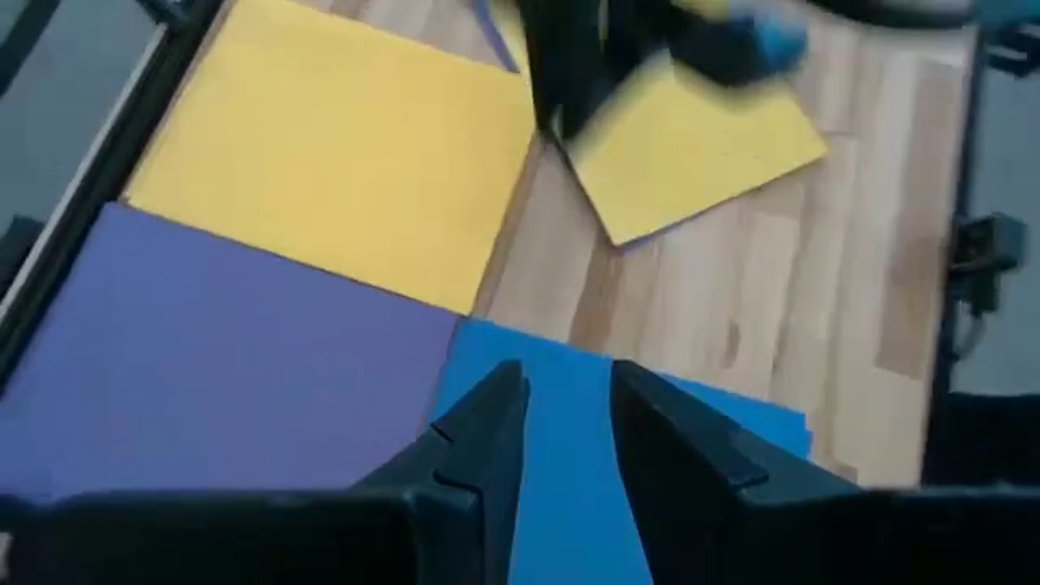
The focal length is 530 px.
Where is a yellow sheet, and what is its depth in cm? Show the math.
Pixel: (337, 153)
Edge pixels: (183, 94), (507, 201)
Size in the image = √((507 − 183)² + (201 − 94)²) = 341 px
Actual size ≈ 30.7 cm
Depth = focal length × actual size / size in the image = 530 × 30.7 / 341 = 47.7 cm
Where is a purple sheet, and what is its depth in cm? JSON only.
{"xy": [229, 371], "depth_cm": 41.7}
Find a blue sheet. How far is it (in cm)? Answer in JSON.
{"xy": [576, 543], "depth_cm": 41.3}
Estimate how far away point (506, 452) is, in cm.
7.4
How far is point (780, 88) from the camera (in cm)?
51.9
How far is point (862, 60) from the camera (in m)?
0.535
